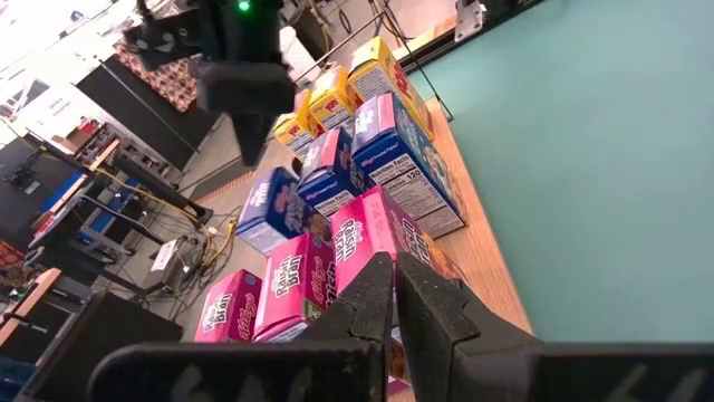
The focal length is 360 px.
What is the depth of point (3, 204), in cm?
260.5
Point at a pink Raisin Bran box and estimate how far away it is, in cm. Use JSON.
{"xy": [227, 323], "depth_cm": 24.4}
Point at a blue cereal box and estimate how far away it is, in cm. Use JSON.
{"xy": [395, 155], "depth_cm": 27.7}
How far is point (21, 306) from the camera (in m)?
2.268
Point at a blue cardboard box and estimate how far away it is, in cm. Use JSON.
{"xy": [333, 183], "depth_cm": 29.4}
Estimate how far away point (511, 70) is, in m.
0.501
